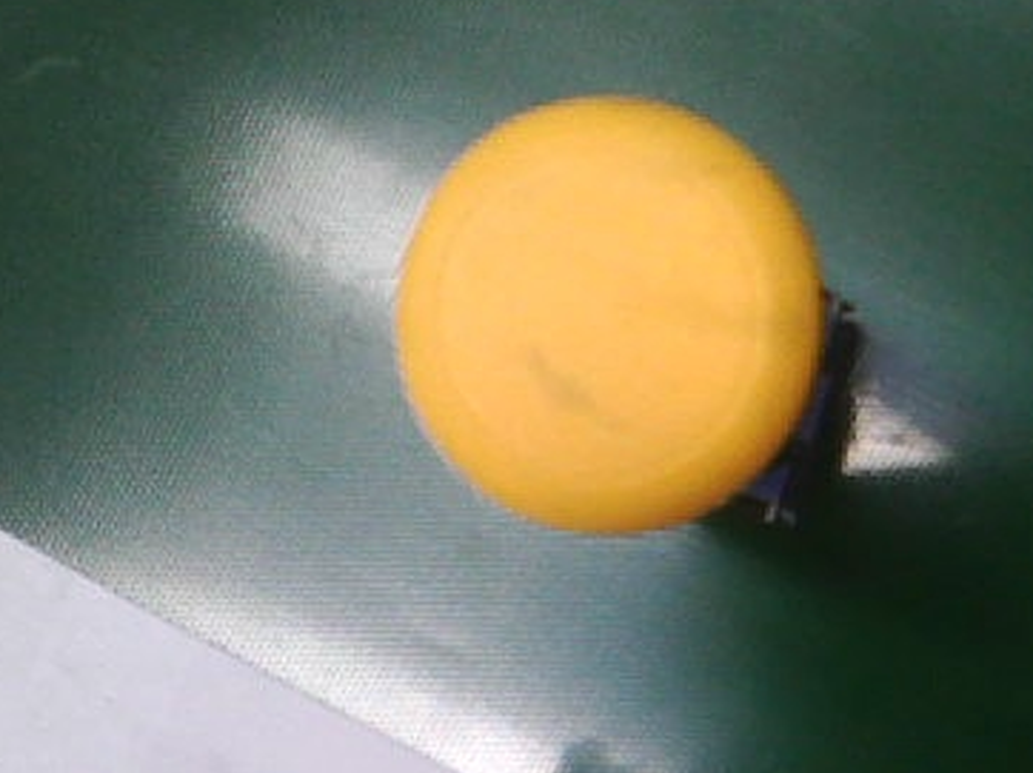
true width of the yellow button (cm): 3.2
